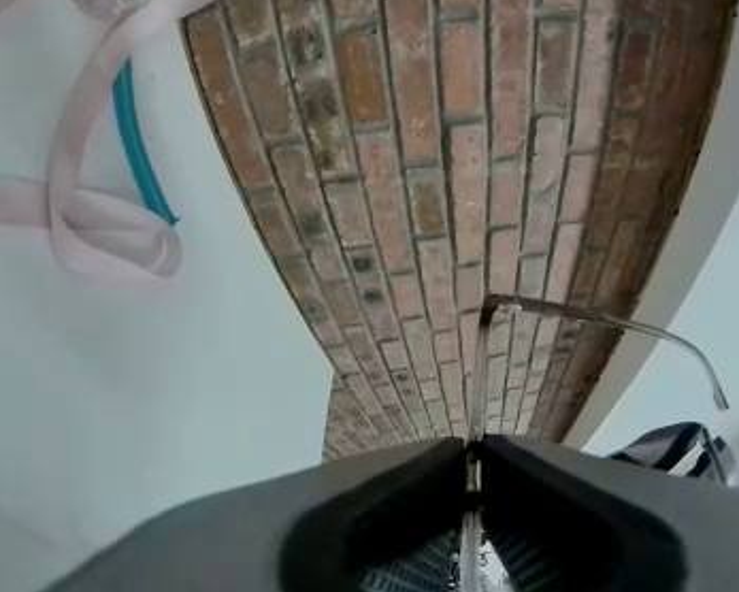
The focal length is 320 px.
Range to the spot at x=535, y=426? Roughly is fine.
~1086 mm.
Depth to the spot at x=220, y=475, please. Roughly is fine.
~402 mm.
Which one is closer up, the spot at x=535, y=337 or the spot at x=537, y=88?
The spot at x=537, y=88.
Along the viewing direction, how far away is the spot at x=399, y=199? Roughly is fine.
~462 mm.
